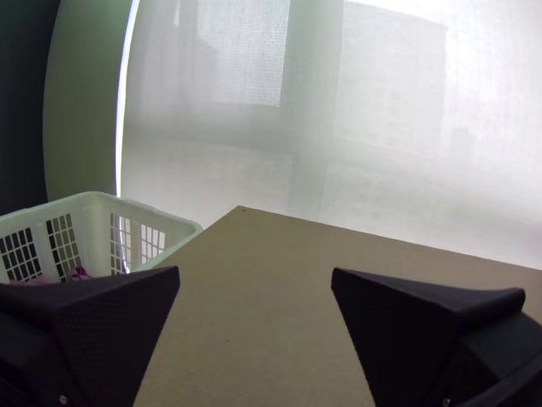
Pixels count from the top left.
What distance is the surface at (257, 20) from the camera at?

about 52.6 cm

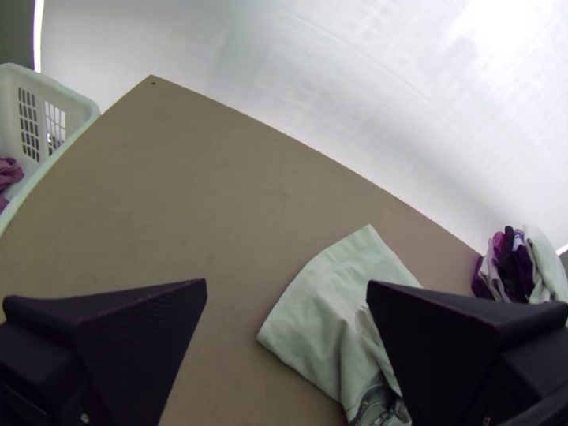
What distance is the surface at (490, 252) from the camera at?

about 55.1 cm

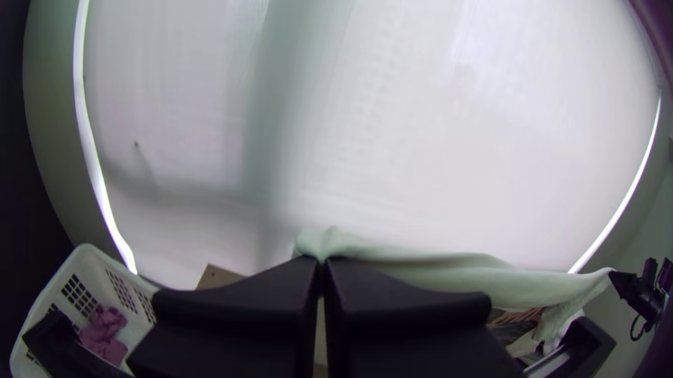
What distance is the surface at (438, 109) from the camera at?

about 36.6 cm

